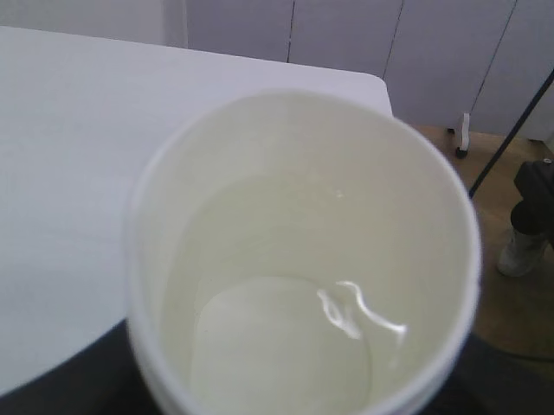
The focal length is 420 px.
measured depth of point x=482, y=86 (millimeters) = 1832
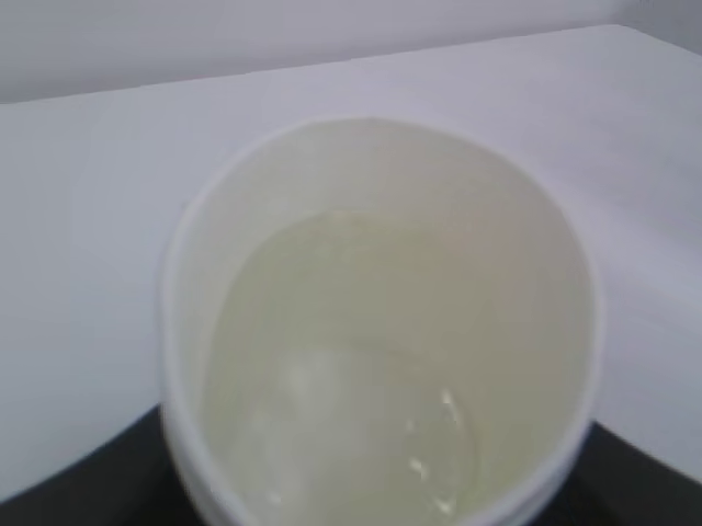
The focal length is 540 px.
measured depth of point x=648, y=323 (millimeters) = 267
